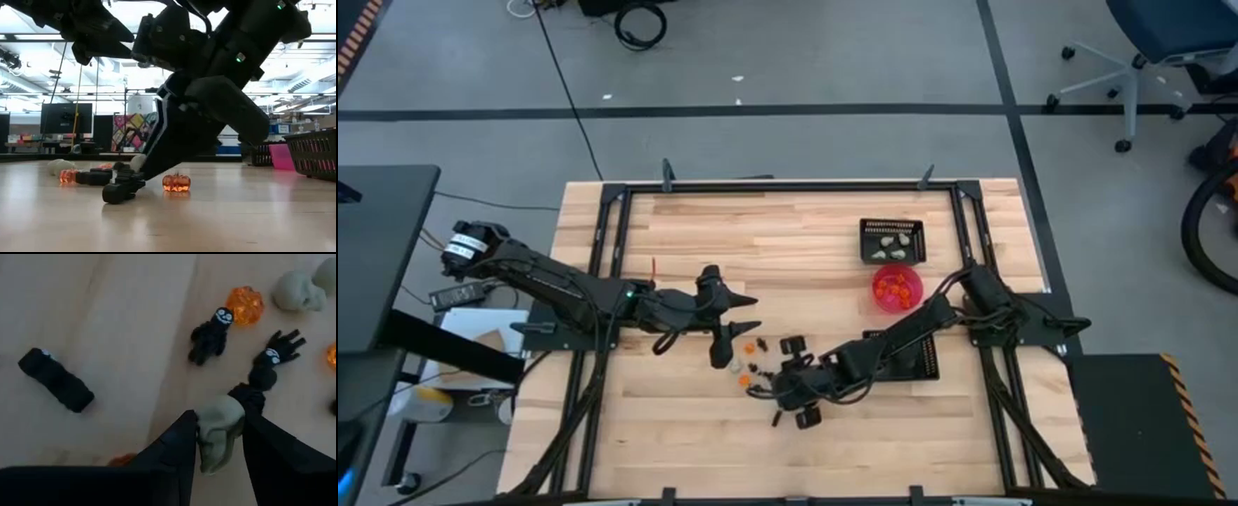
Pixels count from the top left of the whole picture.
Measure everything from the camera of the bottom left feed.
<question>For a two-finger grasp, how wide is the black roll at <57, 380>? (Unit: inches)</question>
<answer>Around 0.4 in across.</answer>
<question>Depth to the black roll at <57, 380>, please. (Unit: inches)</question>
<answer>Its depth is about 3.8 in.</answer>
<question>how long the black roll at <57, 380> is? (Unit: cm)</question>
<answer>Somewhere around 3.4 cm.</answer>
